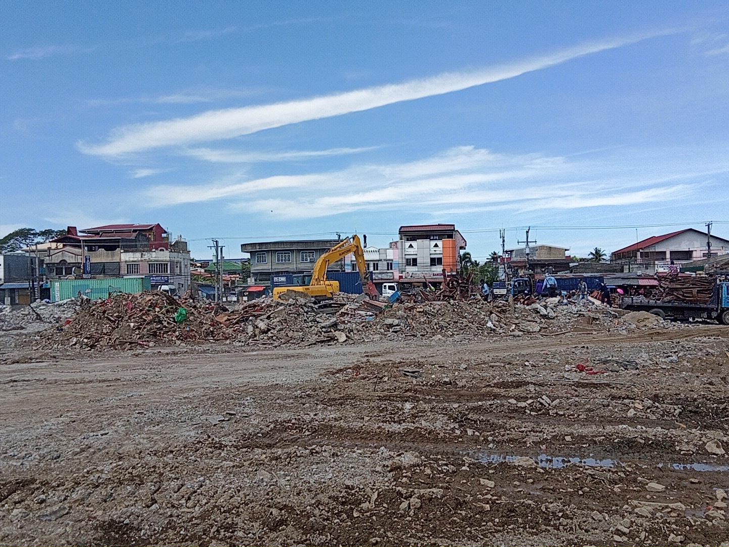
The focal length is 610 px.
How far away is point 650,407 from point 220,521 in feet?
23.2

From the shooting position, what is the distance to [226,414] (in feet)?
31.4

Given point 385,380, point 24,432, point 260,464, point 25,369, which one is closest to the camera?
point 260,464

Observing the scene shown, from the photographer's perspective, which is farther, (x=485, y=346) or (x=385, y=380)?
(x=485, y=346)

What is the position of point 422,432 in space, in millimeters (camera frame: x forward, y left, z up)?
(8281, -783, -2167)

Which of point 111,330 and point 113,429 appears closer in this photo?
point 113,429

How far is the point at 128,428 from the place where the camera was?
8.60 m

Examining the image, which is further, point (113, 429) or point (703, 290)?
point (703, 290)

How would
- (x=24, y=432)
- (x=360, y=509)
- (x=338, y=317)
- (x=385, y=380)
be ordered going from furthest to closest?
(x=338, y=317), (x=385, y=380), (x=24, y=432), (x=360, y=509)

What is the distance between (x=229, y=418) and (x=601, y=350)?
1207 cm

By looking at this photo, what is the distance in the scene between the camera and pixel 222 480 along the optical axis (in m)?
6.33

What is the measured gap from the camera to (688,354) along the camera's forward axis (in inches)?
640

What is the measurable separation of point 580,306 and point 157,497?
2741 centimetres

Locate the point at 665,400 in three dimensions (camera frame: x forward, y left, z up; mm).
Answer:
(10015, -4869, -2062)

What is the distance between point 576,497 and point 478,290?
87.4 ft

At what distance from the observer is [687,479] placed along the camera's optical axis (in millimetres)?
6505

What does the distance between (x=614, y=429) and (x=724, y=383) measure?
4939 mm

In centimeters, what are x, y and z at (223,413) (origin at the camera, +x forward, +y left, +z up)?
(967, 227, -225)

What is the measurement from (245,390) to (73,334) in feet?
42.7

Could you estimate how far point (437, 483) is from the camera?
6298 millimetres

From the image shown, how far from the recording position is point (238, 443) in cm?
777

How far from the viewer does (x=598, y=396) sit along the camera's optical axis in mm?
10518

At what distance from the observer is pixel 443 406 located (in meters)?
9.92
